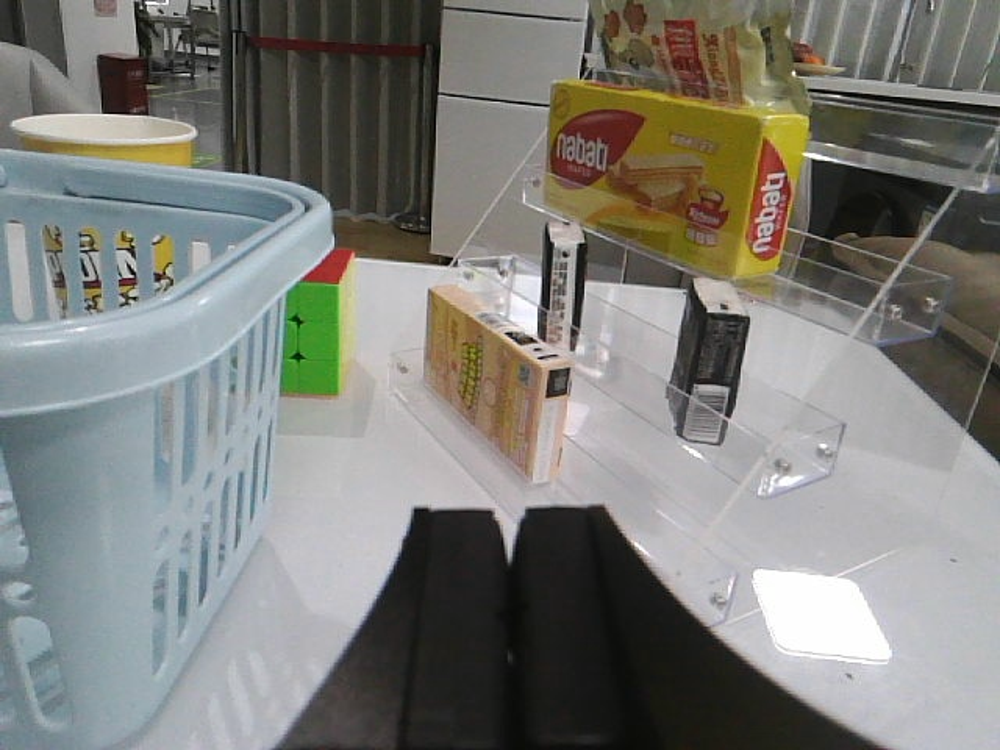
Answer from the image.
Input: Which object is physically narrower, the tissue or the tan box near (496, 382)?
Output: The tissue.
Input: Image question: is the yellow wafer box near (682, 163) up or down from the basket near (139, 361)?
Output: Up.
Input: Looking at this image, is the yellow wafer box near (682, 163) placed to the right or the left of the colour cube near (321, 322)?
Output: Right.
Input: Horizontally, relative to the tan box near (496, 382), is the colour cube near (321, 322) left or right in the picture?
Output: Left.
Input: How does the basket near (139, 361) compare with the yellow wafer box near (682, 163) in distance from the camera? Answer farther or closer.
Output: Closer.
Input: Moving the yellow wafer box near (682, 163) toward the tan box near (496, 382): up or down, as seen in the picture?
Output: Down.
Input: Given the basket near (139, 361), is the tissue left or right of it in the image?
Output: Right.
